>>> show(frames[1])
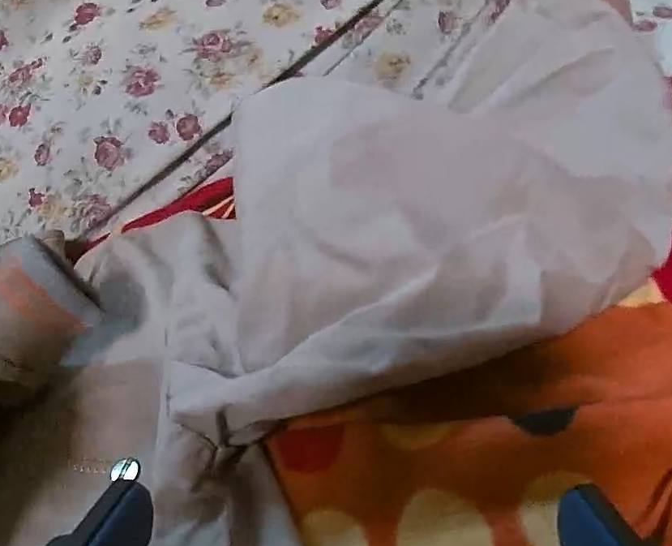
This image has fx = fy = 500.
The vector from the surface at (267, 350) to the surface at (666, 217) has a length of 18.0 centimeters.
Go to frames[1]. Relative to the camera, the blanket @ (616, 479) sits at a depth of 12.7 centimeters.
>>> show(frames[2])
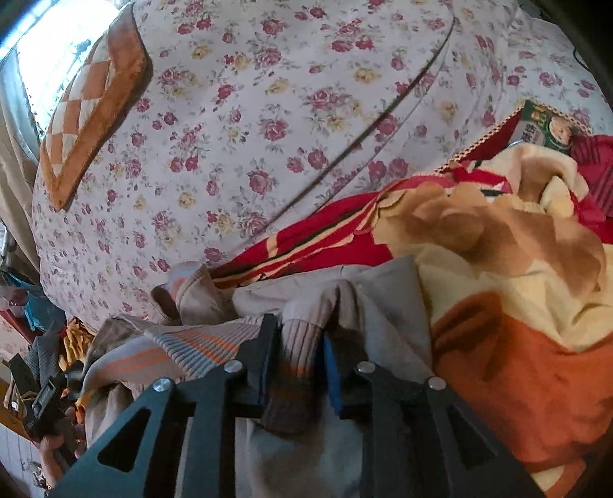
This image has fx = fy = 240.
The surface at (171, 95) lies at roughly 23.5 centimeters from the camera.
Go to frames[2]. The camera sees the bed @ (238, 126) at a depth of 23.6 centimeters.
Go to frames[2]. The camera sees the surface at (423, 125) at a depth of 19.4 centimeters.
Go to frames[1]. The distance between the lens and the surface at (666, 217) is 18.4 centimeters.
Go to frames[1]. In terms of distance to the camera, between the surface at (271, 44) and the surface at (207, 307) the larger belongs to the surface at (271, 44).
